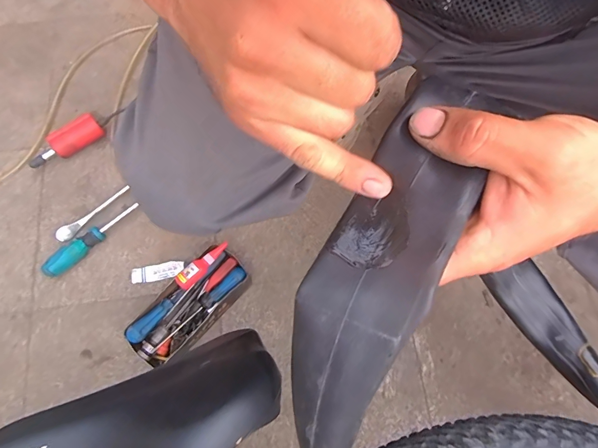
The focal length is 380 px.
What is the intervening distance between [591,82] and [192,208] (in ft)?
1.205

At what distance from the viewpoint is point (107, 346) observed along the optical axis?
1.966 ft

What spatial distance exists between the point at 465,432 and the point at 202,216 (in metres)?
0.312

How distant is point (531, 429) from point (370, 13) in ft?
1.281

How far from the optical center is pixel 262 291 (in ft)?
2.060

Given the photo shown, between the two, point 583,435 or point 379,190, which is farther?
point 583,435

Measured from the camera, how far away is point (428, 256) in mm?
177

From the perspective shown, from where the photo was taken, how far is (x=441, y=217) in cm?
18.3

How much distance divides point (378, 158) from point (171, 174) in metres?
0.195

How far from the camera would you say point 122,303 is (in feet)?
2.026

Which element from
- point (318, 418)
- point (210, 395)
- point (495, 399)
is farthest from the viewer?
point (495, 399)

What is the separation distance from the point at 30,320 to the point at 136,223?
0.220m

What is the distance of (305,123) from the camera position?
0.596 ft

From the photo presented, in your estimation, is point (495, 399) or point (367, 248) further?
point (495, 399)

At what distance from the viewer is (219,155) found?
327 millimetres

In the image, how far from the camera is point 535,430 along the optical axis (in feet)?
1.162

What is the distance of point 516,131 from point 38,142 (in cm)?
78.7

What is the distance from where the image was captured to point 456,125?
0.178 m

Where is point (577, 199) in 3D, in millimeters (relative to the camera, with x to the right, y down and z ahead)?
(124, -11, 172)

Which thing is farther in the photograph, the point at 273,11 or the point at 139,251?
the point at 139,251

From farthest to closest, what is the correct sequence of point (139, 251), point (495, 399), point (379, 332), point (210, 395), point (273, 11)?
point (139, 251) → point (495, 399) → point (210, 395) → point (379, 332) → point (273, 11)

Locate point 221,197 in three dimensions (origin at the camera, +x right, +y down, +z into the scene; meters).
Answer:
(-0.068, -0.024, 0.338)

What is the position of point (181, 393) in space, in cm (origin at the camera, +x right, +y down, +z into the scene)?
(-9.1, 13.3, 29.9)
